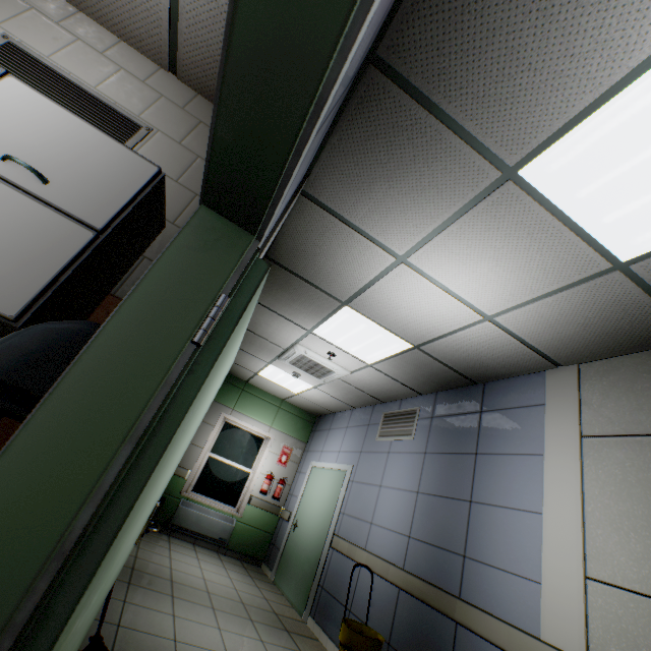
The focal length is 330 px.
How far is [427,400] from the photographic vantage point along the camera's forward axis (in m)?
4.74

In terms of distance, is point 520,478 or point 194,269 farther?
point 520,478

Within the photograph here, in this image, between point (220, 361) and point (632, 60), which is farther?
point (632, 60)

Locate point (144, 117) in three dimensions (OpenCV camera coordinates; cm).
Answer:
(-105, -121, 189)

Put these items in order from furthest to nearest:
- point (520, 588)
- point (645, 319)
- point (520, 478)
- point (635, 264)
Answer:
point (520, 478) → point (520, 588) → point (645, 319) → point (635, 264)

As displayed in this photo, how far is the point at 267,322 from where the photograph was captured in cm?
464

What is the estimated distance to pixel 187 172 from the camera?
6.21 ft

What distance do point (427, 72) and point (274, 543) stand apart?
26.0 ft

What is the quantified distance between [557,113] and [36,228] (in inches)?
88.3

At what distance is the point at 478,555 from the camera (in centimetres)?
298

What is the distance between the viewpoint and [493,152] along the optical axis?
179 centimetres

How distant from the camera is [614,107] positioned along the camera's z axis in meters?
1.47

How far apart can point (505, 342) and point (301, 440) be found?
593 centimetres

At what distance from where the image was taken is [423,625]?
3.10m

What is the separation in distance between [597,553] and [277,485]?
6.07m

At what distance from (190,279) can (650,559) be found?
3111 mm

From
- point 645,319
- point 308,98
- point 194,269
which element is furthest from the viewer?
point 645,319

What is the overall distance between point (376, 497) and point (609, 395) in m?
3.15

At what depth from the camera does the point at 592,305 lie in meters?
2.43

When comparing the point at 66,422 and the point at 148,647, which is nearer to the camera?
the point at 66,422

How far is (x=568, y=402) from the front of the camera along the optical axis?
9.65 feet

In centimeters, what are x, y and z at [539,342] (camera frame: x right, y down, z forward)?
(196, 15, 298)

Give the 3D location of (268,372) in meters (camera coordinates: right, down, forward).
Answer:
(-1.17, 0.96, 6.61)
